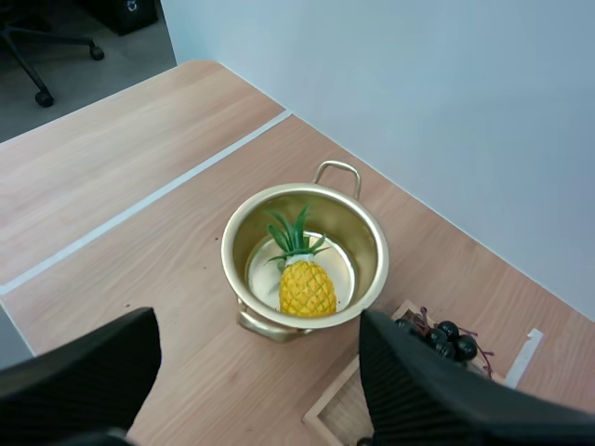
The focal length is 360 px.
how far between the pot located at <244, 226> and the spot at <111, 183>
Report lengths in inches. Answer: Best guess: 8.8 inches.
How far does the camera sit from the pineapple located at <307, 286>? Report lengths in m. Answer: Looks like 0.348 meters.
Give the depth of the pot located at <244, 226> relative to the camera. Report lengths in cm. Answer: I'd say 37.9 centimeters.
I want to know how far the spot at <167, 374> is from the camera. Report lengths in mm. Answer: 350 millimeters, roughly.
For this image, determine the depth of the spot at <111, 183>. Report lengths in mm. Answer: It's roughly 477 millimeters from the lens.
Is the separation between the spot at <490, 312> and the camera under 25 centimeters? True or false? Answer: false
